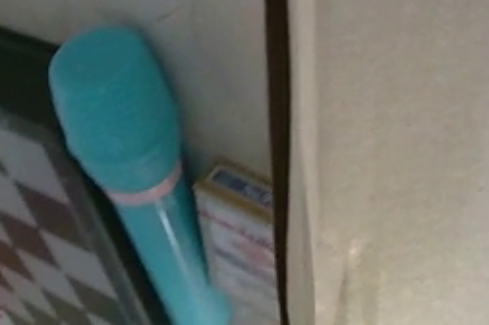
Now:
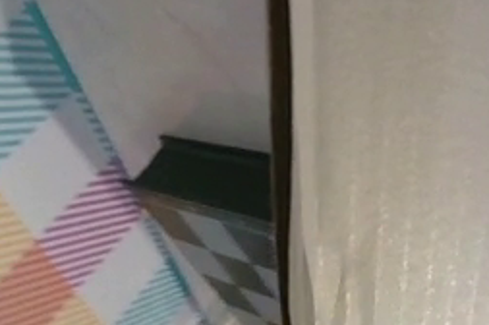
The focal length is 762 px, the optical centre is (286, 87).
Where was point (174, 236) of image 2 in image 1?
out of view
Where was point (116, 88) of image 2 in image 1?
out of view
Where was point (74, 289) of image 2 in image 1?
out of view
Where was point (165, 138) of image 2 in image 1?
out of view
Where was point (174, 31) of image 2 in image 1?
out of view
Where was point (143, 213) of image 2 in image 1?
out of view
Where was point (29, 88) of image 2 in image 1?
out of view
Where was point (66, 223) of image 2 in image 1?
out of view
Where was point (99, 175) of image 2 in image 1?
out of view
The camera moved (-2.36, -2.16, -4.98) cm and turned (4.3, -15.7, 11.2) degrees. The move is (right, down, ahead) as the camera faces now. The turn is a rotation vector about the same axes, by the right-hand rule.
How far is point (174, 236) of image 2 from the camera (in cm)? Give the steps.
In image 1: out of view, so can't triangulate
Depth by eye ≈ 50.9 cm
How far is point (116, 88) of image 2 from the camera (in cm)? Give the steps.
In image 1: out of view, so can't triangulate
Depth by eye ≈ 49.6 cm
